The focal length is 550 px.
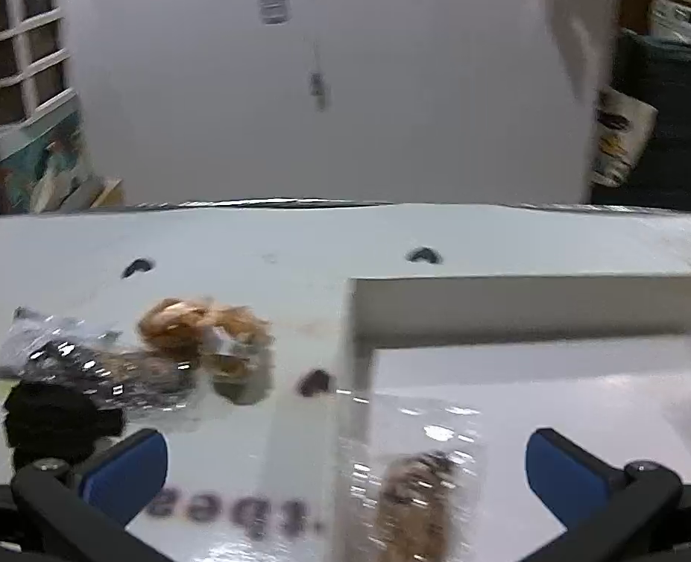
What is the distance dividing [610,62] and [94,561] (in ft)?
4.202

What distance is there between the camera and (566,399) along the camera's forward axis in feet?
1.101

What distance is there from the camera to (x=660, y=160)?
1155 mm

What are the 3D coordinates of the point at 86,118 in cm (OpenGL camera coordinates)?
(-60.1, 38.2, -115.4)

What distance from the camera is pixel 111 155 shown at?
3.956 ft

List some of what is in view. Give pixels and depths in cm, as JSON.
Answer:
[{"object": "white tray", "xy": [548, 293], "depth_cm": 37.2}]

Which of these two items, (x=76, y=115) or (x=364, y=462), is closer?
(x=364, y=462)

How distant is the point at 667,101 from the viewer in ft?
3.517

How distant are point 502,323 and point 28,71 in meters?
0.998

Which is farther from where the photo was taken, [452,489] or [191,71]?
[191,71]

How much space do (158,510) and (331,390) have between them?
0.449 ft

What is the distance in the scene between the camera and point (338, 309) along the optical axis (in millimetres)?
428

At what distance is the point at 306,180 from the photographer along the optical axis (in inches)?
47.68

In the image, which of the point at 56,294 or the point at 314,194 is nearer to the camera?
the point at 56,294

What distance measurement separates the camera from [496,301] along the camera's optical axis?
376mm

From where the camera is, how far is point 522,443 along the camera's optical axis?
0.310m

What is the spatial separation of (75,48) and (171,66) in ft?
0.788

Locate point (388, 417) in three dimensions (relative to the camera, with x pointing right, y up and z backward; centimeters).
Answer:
(2.7, -8.4, -33.4)
